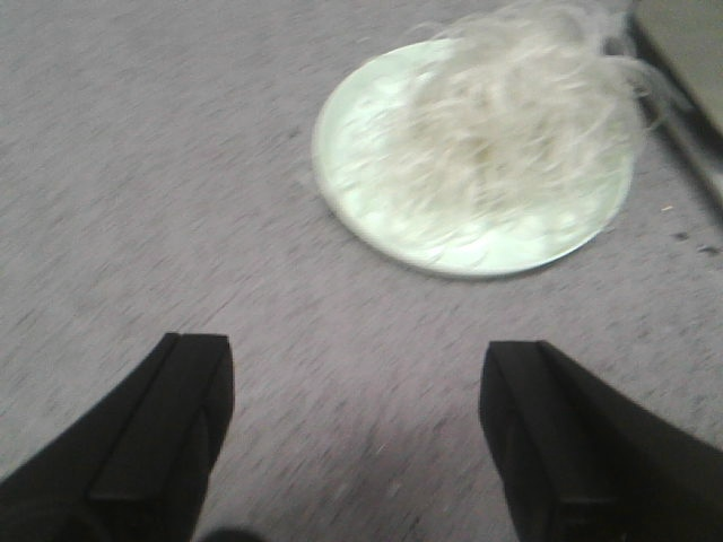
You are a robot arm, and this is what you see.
- the vermicelli at <513, 125> distance from viewpoint: 0.28 metres.
- the plate at <362, 193> distance from viewpoint: 0.32 metres.
- depth at the spot at <207, 322>: 0.29 metres.
- the spot at <46, 414> depth estimate: 0.26 metres.
- the plate at <362, 193> ↔ the spot at <207, 322> distance: 0.11 metres.
- distance camera to the spot at <333, 429>: 0.26 metres.
- lens-to-spot at <641, 204> distance: 0.33 metres.
